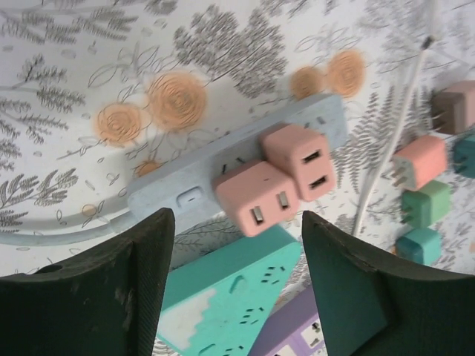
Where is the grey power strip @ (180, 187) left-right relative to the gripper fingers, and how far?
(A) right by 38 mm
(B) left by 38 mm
B
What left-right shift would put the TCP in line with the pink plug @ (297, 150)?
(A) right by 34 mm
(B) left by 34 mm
A
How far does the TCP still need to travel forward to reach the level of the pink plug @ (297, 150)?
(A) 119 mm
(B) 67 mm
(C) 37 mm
C
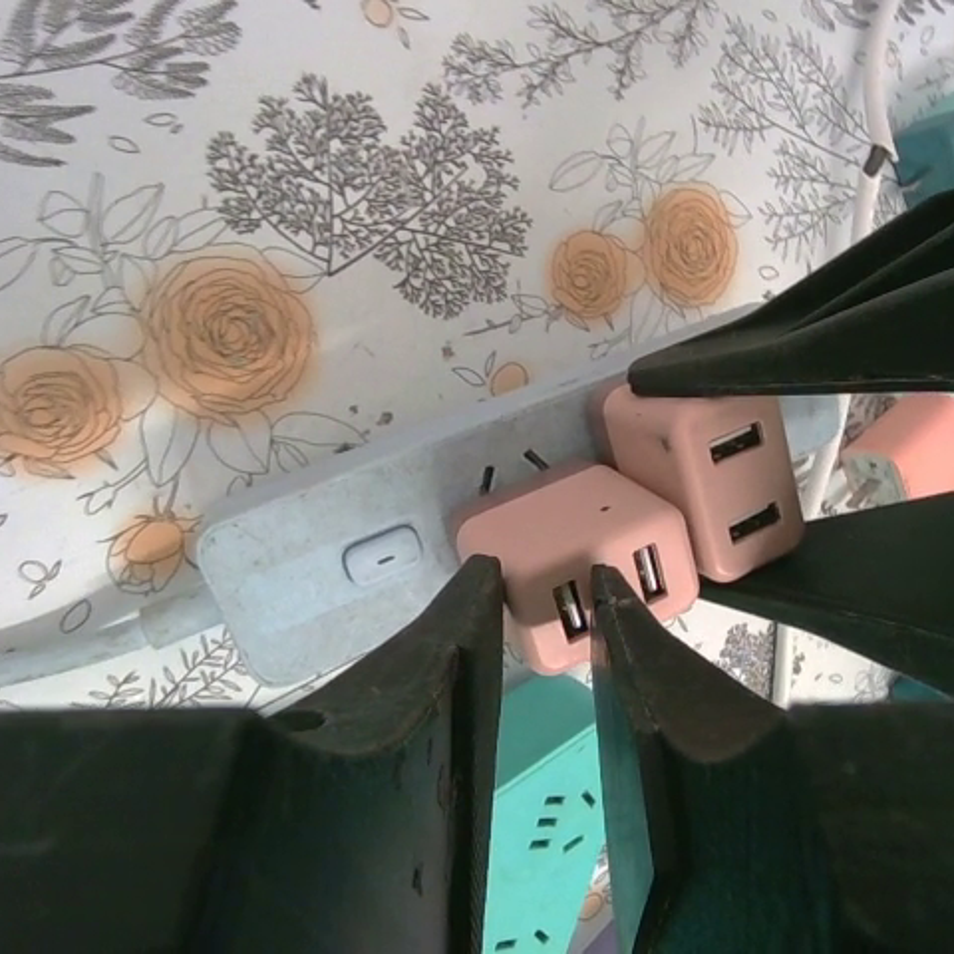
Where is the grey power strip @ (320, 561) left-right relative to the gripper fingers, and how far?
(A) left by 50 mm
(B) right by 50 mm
A
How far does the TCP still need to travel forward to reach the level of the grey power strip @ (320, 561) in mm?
15 mm
